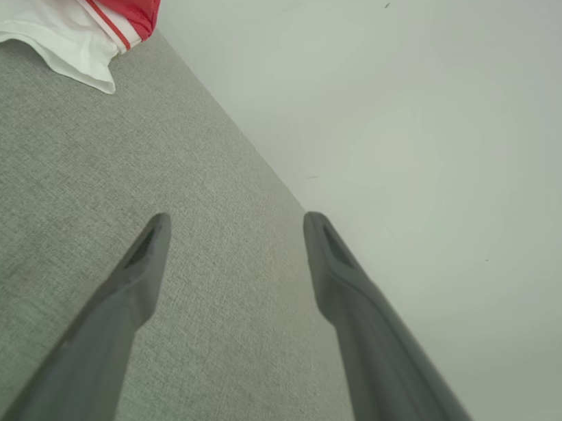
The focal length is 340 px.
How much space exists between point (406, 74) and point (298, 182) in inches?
10.30

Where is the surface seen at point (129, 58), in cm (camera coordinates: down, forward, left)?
(-13.6, 27.9, 13.3)

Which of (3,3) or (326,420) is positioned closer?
(3,3)

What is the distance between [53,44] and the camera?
0.606 ft

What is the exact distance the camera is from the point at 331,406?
0.30 metres

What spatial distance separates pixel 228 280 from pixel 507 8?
1.883 feet

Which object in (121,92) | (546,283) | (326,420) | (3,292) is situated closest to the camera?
(3,292)

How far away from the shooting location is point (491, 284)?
811 millimetres

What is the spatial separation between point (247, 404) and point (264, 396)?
0.02 metres

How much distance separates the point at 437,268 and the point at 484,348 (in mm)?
328

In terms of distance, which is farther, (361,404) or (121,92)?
(121,92)

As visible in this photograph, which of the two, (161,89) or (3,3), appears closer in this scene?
(3,3)

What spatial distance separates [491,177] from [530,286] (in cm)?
31.8

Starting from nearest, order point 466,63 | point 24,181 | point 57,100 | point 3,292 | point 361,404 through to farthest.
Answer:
1. point 361,404
2. point 3,292
3. point 24,181
4. point 57,100
5. point 466,63

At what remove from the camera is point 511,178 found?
26.26 inches

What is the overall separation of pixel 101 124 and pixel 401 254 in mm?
701

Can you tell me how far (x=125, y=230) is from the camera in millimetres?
190

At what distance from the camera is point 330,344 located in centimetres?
34.9

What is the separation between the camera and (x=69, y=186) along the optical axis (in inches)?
6.71

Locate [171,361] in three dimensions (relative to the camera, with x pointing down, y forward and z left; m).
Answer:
(0.086, 0.181, 0.062)

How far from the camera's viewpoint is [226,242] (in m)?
0.27

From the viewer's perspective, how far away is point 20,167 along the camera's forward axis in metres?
0.15

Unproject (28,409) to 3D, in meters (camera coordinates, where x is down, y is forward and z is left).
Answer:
(0.034, 0.049, 0.042)
